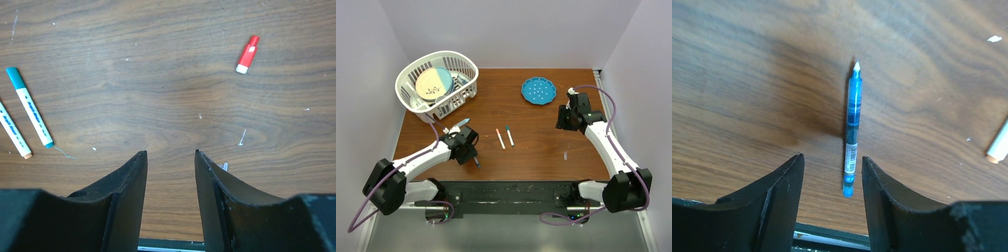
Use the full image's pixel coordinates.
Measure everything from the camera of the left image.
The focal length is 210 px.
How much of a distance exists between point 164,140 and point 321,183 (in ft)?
0.713

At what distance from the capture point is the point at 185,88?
26.2 centimetres

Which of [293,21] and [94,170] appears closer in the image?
[293,21]

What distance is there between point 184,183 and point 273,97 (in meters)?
0.165

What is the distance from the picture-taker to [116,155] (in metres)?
0.304

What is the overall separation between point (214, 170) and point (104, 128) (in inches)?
8.92

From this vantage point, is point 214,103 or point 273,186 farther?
point 273,186

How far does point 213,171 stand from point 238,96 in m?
0.179

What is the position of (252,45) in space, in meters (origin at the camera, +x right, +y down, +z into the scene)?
(0.089, -0.092, 0.227)

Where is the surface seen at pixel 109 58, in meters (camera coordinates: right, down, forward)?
(-0.081, -0.091, 0.265)

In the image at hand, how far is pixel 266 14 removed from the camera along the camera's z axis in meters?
0.226

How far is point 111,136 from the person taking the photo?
0.297m

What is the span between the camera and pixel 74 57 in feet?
0.891

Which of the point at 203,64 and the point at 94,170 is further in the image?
the point at 94,170

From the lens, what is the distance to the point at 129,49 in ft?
0.848

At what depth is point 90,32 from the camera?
0.851ft

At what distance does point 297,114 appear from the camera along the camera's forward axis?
25.1 centimetres

